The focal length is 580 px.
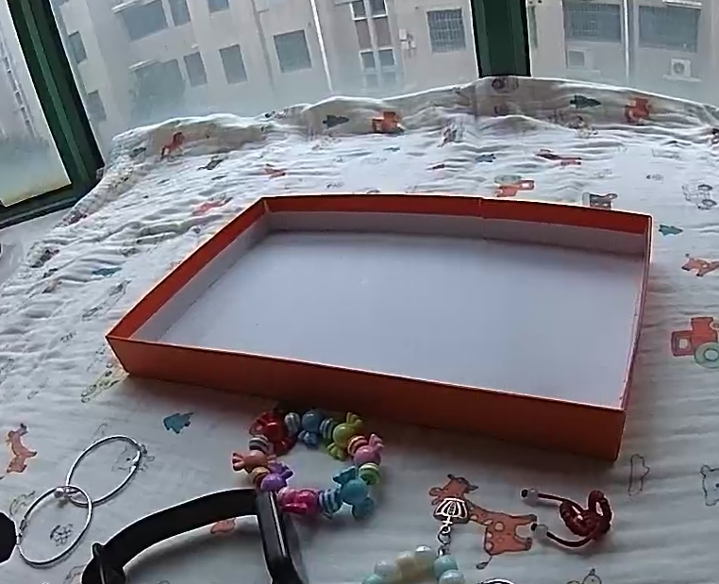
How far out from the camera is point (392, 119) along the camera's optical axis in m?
0.652

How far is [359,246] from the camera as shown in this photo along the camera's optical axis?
43.0 centimetres

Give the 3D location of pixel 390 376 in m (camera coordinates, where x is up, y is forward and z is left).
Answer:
(-0.037, 0.250, -0.013)

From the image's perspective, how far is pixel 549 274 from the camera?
0.353 metres

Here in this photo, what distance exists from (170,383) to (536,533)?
0.764 ft

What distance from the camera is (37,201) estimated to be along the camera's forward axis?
2.923 feet

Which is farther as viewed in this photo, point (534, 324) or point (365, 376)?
point (534, 324)

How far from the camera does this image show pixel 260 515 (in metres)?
0.205

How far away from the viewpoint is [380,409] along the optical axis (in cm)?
26.8

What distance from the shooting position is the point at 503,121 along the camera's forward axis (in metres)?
0.582

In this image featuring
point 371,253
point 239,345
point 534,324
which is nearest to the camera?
point 534,324

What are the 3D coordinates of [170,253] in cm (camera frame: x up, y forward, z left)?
(4.1, 50.7, 17.0)

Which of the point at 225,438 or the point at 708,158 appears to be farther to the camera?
the point at 708,158

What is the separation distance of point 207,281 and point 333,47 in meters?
0.395

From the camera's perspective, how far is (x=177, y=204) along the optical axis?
23.27 inches

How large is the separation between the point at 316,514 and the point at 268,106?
24.40 inches

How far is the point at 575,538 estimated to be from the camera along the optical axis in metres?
0.194

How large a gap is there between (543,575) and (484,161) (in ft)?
1.356

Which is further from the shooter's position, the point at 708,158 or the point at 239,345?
the point at 708,158

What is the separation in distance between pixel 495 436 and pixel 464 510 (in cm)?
4.0

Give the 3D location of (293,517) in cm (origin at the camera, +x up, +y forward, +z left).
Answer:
(-9.4, 23.1, 2.9)

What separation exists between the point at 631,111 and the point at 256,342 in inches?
18.72

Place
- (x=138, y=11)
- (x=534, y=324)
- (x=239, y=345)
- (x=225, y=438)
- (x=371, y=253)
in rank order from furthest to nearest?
(x=138, y=11)
(x=371, y=253)
(x=239, y=345)
(x=534, y=324)
(x=225, y=438)
